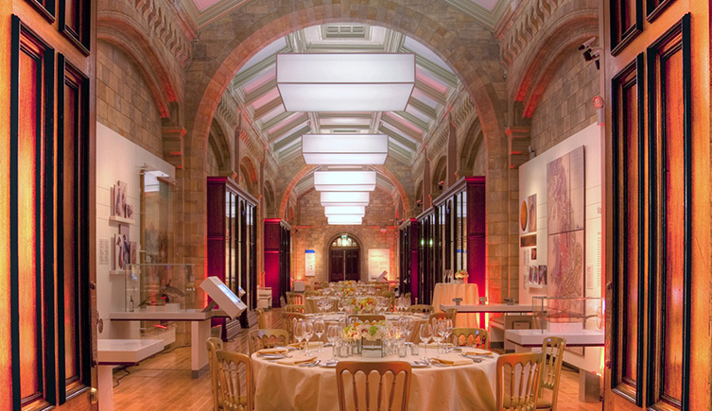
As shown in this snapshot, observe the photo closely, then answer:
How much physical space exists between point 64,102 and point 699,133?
2.46 metres

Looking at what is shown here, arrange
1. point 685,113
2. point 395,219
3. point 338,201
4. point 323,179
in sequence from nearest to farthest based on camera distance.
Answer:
point 685,113 < point 323,179 < point 338,201 < point 395,219

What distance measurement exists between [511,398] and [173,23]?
895cm

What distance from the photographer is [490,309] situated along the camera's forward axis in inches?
384

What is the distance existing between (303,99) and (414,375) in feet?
20.9

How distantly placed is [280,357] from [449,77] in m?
11.9

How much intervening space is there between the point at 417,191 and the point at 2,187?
23.5 metres

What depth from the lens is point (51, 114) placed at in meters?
2.60

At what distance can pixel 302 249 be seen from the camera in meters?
34.7

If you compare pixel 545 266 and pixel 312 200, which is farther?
pixel 312 200

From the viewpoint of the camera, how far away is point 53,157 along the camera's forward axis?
103 inches

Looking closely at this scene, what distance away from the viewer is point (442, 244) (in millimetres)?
16547

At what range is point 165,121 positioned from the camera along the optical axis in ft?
38.9

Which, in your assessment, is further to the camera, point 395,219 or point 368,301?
point 395,219

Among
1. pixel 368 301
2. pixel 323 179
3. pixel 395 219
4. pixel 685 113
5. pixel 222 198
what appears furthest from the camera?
pixel 395 219

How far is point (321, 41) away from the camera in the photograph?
51.7ft

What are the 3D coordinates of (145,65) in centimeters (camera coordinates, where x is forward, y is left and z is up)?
(1031, 329, 219)

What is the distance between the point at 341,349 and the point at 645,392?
2.80 metres

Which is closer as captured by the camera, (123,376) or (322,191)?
(123,376)

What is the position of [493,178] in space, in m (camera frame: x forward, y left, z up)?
(12.22, -2.54, 0.51)

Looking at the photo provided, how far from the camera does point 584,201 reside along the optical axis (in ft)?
28.4

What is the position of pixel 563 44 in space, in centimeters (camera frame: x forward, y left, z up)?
(966, -303, 235)

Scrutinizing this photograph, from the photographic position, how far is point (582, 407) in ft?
21.6
